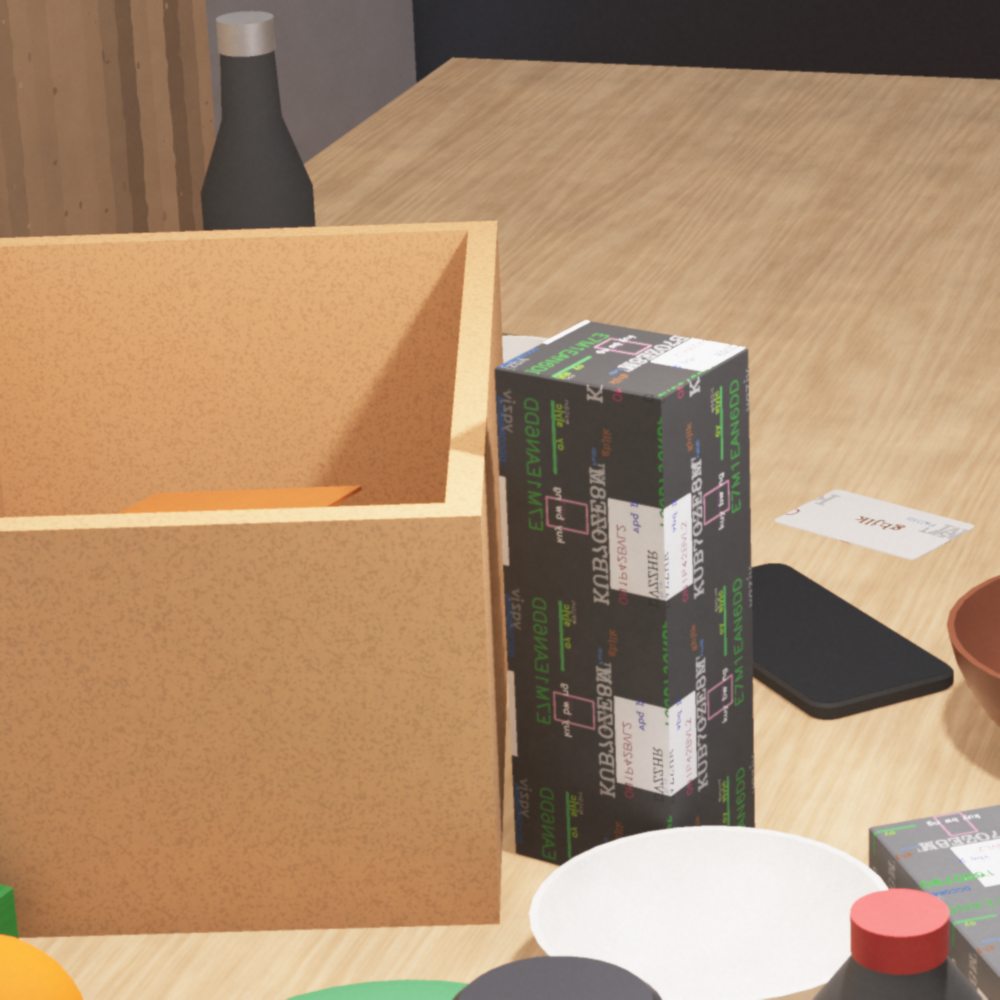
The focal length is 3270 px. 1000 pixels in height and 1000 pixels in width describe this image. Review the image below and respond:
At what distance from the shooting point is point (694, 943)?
1.234 metres

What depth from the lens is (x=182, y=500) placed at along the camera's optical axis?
1488mm

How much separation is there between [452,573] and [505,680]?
0.787 feet

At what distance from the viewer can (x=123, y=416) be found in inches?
62.18

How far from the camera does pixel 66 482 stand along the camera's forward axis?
159.2 cm

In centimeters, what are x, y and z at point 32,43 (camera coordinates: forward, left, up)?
(236.2, 33.8, 33.0)

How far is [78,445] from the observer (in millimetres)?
1585

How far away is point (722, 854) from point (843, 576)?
1.096 ft

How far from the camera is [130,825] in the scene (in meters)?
1.249

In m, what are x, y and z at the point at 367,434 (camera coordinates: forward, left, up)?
(1.581, 0.064, 0.032)

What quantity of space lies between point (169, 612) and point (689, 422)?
0.677ft

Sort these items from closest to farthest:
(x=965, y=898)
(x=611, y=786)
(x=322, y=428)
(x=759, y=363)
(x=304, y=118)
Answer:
(x=965, y=898)
(x=611, y=786)
(x=322, y=428)
(x=759, y=363)
(x=304, y=118)

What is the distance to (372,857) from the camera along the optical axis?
4.110 feet

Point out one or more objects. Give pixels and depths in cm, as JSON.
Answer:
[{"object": "card", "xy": [874, 524], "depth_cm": 162.7}, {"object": "bowl", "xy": [708, 911], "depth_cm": 125.1}]

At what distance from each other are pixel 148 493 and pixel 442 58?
10.479 feet

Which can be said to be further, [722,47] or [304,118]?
[304,118]

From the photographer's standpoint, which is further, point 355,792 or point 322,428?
point 322,428

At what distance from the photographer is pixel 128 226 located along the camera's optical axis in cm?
254.1
